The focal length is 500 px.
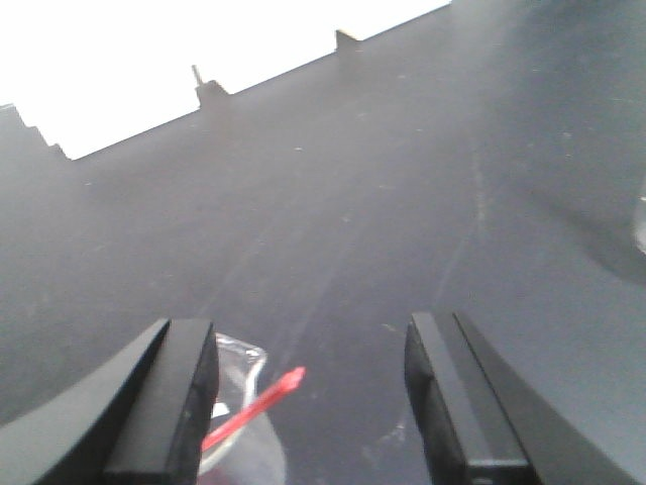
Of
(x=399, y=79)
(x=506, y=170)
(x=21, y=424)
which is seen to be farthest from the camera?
(x=399, y=79)

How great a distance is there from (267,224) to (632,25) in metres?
0.39

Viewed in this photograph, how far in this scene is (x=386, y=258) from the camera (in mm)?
302

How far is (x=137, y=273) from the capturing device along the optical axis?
0.33 metres

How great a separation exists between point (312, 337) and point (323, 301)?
0.98 inches

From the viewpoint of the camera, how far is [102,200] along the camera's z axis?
0.40 m

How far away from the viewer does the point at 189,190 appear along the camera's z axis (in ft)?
1.29

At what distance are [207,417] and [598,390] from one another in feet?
0.63

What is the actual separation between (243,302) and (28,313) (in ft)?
0.47

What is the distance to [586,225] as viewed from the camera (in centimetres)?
29.2

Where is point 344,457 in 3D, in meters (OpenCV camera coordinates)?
(0.015, 0.104, 0.219)

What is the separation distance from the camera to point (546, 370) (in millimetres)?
232

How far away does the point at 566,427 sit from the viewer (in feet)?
0.25

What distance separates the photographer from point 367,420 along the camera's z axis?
229mm

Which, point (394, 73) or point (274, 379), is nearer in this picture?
point (274, 379)

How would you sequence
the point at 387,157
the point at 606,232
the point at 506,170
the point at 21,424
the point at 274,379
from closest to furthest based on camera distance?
the point at 21,424 < the point at 274,379 < the point at 606,232 < the point at 506,170 < the point at 387,157

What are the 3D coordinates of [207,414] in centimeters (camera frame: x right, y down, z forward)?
(-2.1, 4.0, 10.1)

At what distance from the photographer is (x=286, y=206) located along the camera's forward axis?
35.6 centimetres

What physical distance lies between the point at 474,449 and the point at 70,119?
0.44m

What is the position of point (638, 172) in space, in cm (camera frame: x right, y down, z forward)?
(20.7, -3.0, 31.8)

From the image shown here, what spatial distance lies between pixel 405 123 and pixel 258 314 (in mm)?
209

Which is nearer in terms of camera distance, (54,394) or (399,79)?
(54,394)
